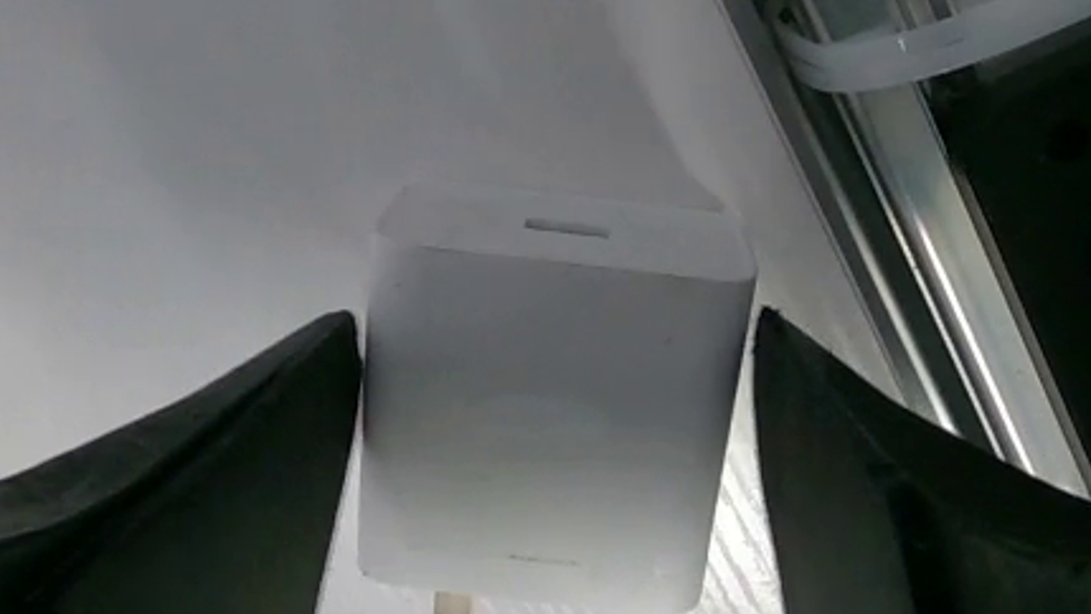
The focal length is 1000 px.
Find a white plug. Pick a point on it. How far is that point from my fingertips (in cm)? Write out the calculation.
Where the fingertips would meet: at (552, 345), depth ≈ 14.9 cm
White plug: at (549, 391), depth ≈ 13.7 cm
Forward = object depth - fingertip depth = 13.7 - 14.9 = -1.2 cm
Right of the fingertips ≈ 0.0 cm
Down from the fingertips ≈ 0.5 cm
Total distance = sqrt(forward^2 + right^2 + down^2) = sqrt((-1.2)^2 + 0.0^2 + 0.5^2) = 1.3 cm
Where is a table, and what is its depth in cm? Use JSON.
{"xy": [140, 125], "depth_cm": 16.3}
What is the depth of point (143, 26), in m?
0.158
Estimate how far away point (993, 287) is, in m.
0.163
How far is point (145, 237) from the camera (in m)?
0.168
